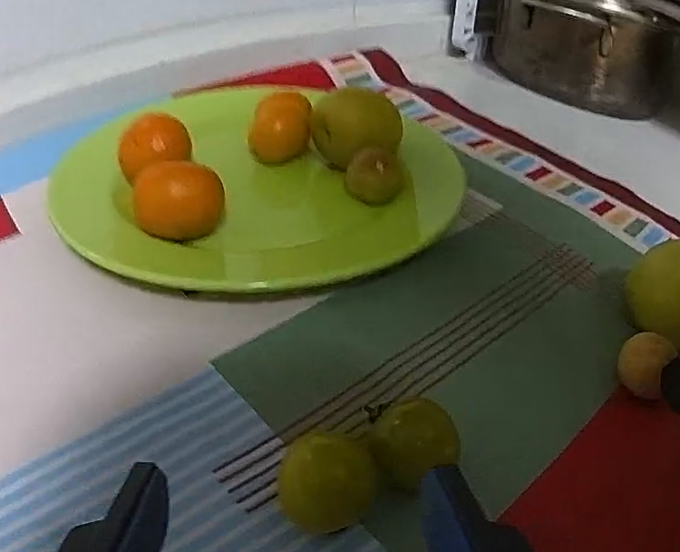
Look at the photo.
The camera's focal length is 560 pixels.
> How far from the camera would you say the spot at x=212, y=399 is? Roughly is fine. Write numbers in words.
One hundred eighty-five millimetres.
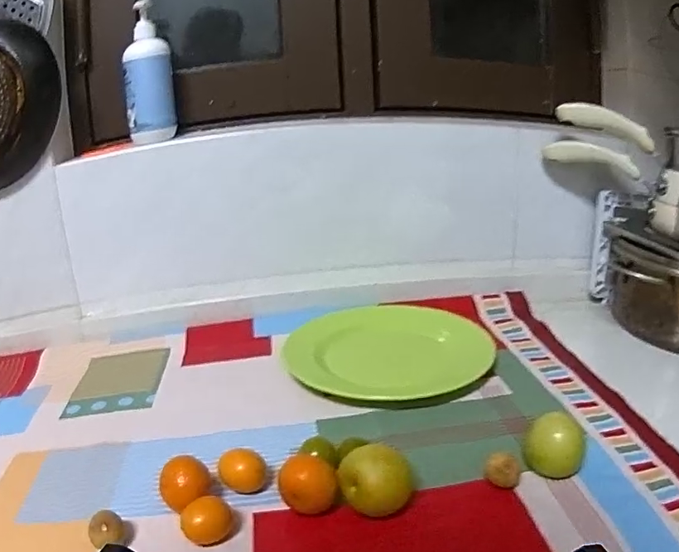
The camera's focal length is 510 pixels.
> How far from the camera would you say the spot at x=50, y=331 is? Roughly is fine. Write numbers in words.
Six hundred five millimetres.
